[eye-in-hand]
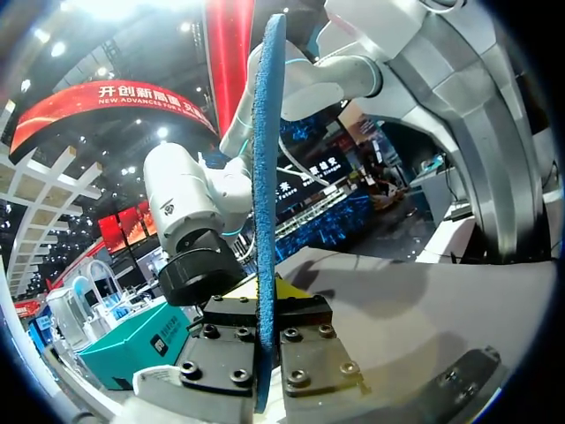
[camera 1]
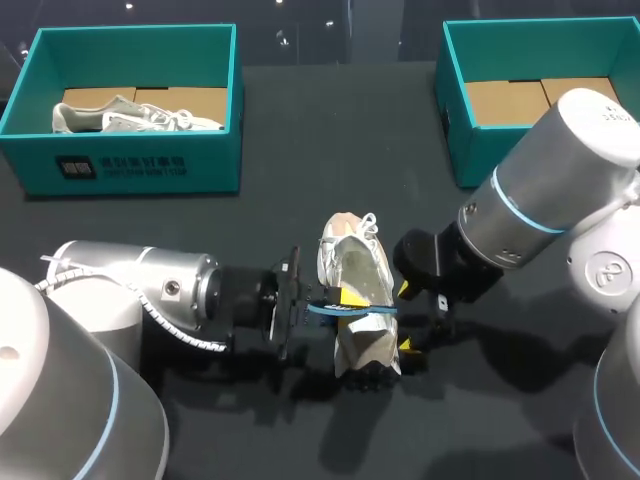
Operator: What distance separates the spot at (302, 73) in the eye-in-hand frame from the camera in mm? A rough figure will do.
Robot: I'd estimate 279 millimetres.
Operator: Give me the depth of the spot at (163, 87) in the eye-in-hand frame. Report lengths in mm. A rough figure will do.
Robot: The depth is 3239 millimetres.
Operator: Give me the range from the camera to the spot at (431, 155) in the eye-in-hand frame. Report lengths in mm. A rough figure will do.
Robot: The depth is 768 millimetres.
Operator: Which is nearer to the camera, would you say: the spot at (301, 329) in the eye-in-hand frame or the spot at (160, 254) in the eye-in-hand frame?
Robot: The spot at (301, 329) in the eye-in-hand frame is the nearer one.
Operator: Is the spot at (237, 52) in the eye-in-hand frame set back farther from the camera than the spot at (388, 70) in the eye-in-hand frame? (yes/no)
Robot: yes
